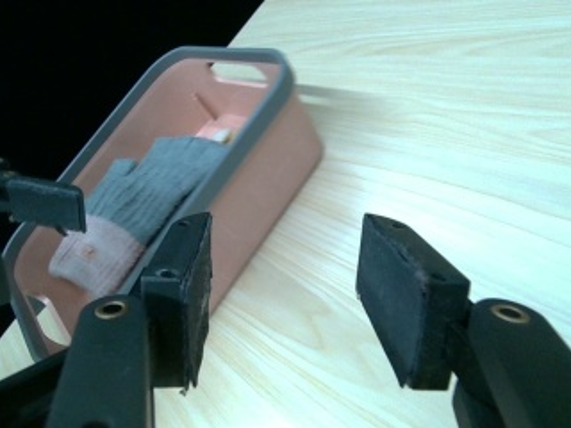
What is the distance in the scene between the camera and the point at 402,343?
8.0 centimetres

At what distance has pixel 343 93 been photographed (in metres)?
0.361

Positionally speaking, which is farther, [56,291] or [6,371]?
[6,371]

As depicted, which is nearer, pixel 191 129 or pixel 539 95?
pixel 539 95

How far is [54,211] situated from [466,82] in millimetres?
293

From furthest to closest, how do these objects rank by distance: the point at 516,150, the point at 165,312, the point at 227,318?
the point at 227,318 → the point at 516,150 → the point at 165,312

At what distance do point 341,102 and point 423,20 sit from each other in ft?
0.340

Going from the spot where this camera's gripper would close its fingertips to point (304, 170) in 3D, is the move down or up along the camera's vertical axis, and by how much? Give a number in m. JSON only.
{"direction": "up", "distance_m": 0.042}

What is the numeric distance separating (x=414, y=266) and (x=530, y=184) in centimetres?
20.6

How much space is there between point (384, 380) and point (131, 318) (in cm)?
19.4

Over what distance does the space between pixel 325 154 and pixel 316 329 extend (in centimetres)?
14.7

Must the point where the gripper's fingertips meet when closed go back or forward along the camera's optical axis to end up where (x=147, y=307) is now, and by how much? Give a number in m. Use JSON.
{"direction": "back", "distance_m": 0.045}

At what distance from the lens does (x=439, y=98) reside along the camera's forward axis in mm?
306

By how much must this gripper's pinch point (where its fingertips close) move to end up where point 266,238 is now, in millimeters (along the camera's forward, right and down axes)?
(201, -13, 13)

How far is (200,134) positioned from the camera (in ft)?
1.416

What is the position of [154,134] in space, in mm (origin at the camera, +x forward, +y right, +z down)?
(402, -140, -85)

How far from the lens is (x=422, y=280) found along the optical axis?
0.238 ft

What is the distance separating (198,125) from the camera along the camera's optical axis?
17.04 inches

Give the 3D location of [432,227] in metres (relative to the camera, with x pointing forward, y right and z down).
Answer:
(0.256, 0.092, 0.009)

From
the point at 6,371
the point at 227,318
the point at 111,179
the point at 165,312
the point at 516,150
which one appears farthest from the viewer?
the point at 6,371

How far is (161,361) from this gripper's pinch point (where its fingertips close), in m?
0.051

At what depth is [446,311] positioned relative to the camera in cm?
7.2

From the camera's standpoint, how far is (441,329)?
7.3 cm

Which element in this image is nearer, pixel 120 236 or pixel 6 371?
pixel 120 236

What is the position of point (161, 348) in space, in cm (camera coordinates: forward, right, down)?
(7.0, -2.3, 2.5)

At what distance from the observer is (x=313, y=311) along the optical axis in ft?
0.864

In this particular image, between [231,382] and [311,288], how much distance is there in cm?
8.5
